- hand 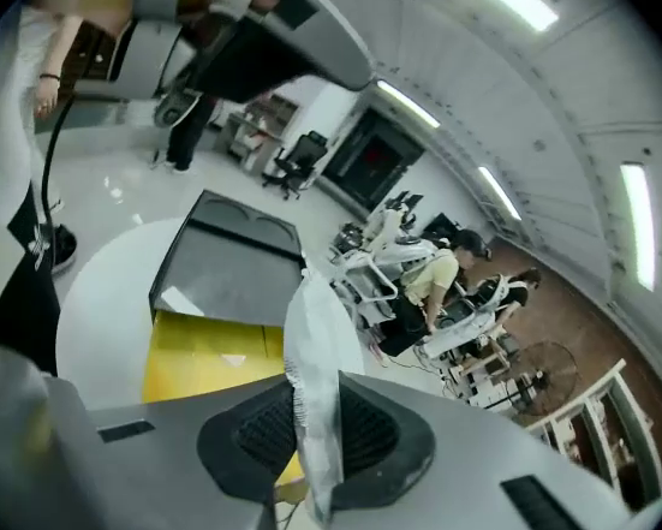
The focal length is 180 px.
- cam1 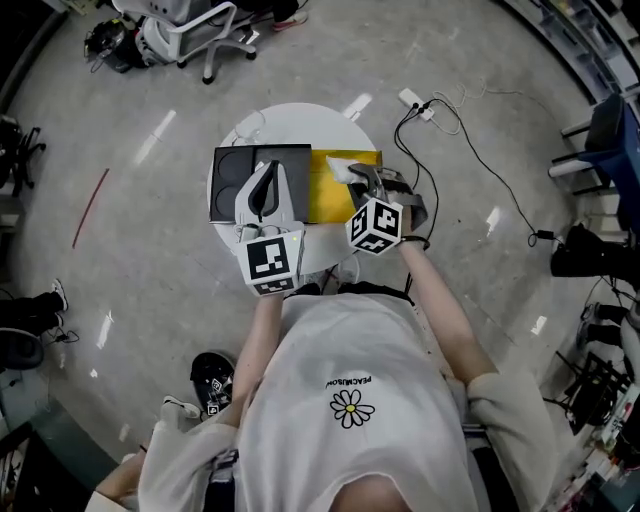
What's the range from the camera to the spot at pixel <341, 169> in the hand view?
4.79 m

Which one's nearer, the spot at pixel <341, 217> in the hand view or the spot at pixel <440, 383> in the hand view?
The spot at pixel <440, 383> in the hand view

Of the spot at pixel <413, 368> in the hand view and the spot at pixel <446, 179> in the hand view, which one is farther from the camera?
The spot at pixel <446, 179> in the hand view

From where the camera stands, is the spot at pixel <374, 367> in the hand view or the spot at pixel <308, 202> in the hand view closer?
The spot at pixel <374, 367> in the hand view

